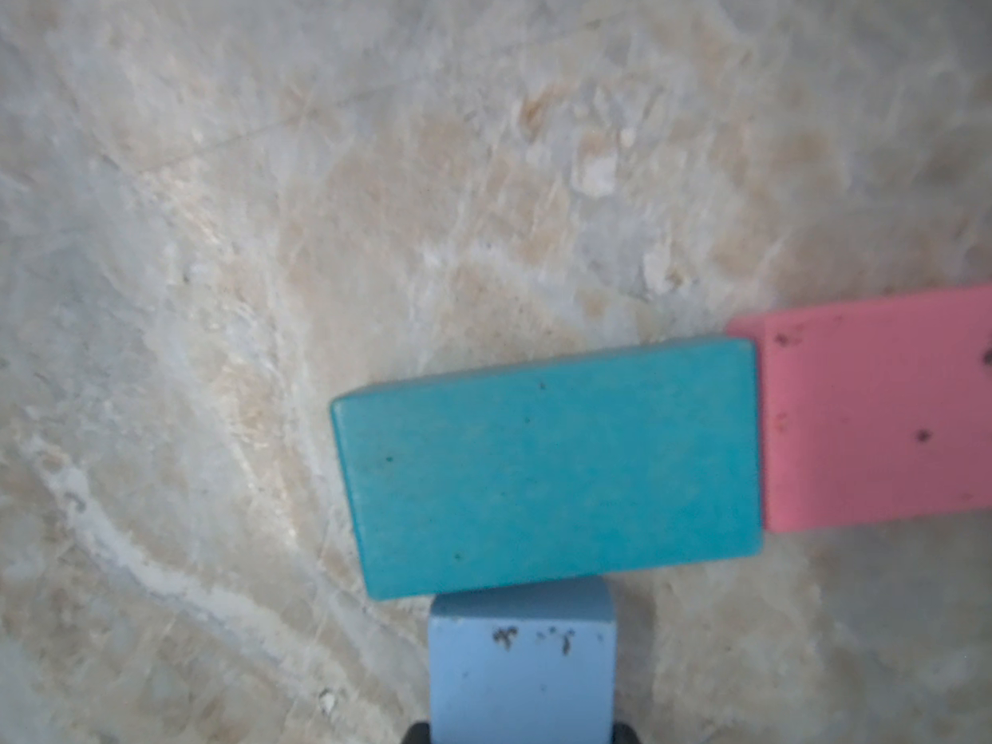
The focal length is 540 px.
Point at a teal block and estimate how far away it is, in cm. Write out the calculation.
Position in the image: (563, 466)
Opposite edges: (348, 495), (756, 442)
Span in pixels = sqrt((756 - 348)^2 + (495 - 442)^2) = 411 px
True span ≈ 5.8 cm
Depth = focal length * true span / span in pixels = 540 * 5.8 / 411 = 7.6 cm
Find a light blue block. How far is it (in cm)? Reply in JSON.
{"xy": [520, 646], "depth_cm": 8.0}
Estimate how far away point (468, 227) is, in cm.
8.4
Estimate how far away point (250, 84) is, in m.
0.080
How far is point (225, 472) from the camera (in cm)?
9.3
